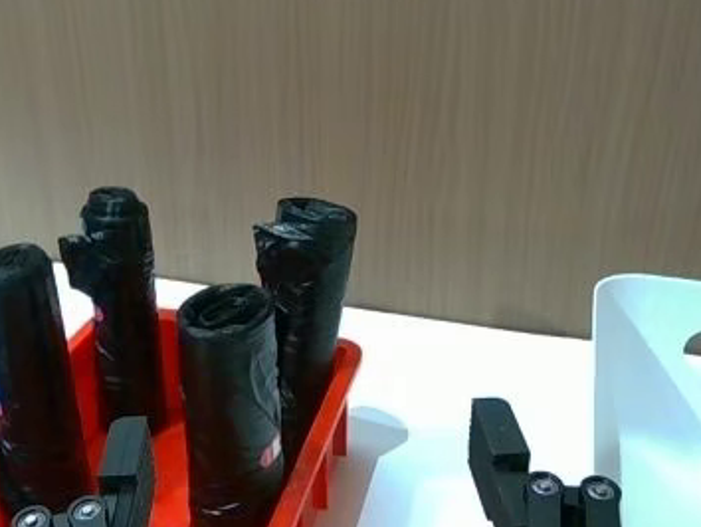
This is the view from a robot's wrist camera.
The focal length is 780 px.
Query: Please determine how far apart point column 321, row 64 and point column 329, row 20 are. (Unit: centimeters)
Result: 3 cm.
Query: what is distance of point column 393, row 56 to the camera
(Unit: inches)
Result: 22 in.
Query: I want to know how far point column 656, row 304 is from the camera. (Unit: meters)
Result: 0.48 m.
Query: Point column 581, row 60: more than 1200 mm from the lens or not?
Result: No.
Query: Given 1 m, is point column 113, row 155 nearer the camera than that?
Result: Yes.
